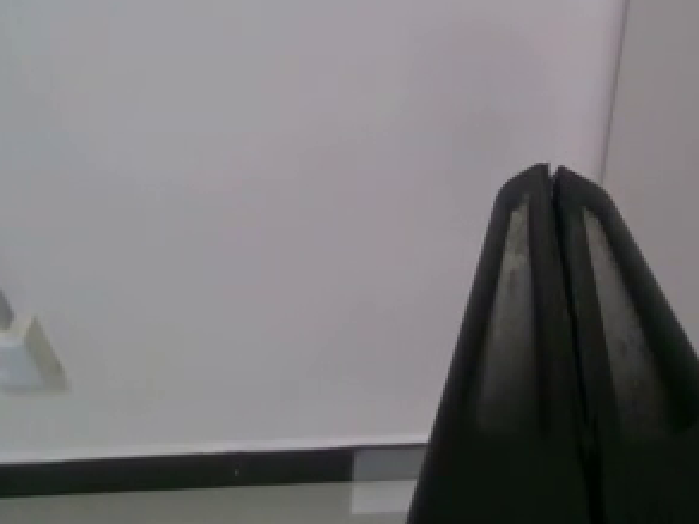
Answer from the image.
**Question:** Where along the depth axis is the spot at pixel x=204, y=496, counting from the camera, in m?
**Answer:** 1.056

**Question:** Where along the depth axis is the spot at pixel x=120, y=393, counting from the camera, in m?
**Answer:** 0.948

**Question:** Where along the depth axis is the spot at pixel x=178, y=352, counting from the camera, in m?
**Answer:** 0.899

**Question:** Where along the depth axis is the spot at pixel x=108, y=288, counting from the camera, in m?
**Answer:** 0.837

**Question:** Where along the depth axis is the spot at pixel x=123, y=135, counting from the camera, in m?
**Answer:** 0.713

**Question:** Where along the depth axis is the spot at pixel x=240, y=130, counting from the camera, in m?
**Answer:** 0.703

